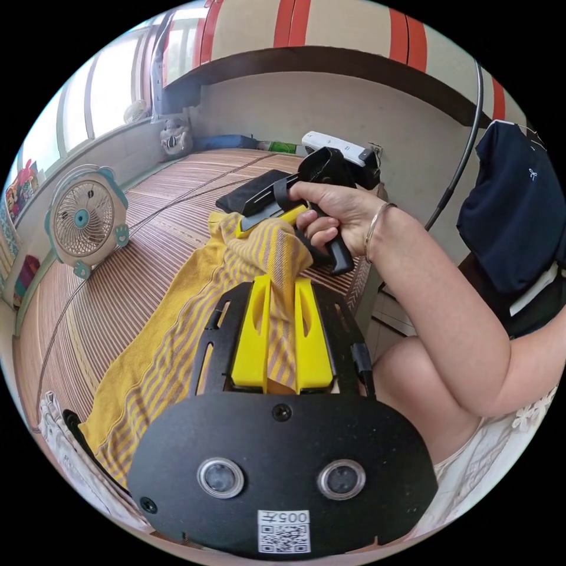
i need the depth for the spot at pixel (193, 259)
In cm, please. 29.7
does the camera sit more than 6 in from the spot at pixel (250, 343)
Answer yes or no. No.
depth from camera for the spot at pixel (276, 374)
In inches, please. 8.4
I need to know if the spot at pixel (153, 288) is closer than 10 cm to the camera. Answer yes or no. No.
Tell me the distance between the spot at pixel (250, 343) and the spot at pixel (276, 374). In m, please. 0.166
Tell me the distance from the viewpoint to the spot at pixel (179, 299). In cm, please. 25.8
